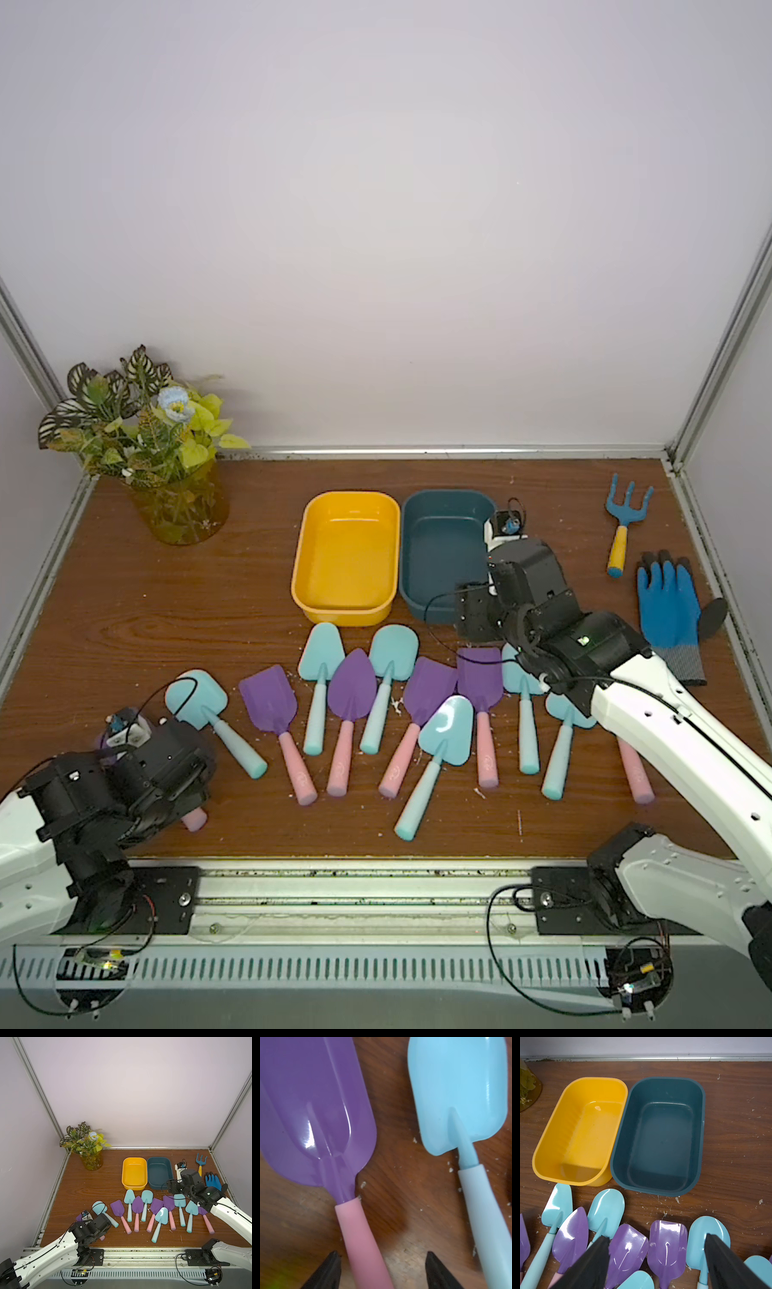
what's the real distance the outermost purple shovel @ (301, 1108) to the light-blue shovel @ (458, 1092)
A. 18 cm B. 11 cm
B. 11 cm
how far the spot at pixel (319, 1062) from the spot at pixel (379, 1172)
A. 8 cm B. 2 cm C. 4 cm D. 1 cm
A. 8 cm
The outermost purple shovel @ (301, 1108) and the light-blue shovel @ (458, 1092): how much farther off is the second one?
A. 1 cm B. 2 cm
B. 2 cm
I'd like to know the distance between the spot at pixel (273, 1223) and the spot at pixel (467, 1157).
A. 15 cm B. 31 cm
A. 15 cm
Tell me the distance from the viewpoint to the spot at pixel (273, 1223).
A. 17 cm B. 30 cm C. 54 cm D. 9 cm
D. 9 cm
